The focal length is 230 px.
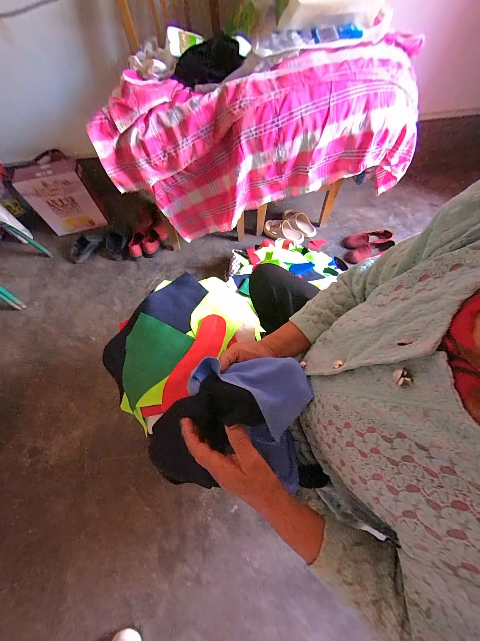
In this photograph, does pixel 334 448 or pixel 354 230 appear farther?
pixel 354 230

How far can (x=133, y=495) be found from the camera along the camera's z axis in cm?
72.3

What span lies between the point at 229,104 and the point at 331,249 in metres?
0.76

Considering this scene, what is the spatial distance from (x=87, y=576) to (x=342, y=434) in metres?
0.88

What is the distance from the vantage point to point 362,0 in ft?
2.25

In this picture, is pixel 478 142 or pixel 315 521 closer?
pixel 315 521

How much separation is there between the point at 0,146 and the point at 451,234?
1878mm

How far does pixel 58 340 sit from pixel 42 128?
1130 mm

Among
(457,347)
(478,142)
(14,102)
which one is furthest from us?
(478,142)

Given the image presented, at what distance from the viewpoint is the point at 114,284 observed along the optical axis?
108.1cm

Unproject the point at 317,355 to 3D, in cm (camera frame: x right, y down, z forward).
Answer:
(11.6, 5.2, 35.5)

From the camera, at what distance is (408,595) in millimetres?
219

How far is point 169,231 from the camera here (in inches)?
45.58

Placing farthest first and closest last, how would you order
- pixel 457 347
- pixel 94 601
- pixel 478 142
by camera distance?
pixel 478 142 → pixel 94 601 → pixel 457 347

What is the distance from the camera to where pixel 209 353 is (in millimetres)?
482

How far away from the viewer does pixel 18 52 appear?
849 mm

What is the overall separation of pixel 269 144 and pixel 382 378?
2.701 feet

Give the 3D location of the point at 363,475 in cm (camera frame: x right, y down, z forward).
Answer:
(11.4, 14.4, 22.1)

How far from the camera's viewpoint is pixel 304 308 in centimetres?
41.1

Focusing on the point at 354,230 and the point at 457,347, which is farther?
the point at 354,230

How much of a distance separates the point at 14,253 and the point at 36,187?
43.1 cm

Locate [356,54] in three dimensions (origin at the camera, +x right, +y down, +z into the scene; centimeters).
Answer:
(36.4, -83.3, 71.2)

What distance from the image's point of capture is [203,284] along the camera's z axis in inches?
22.20
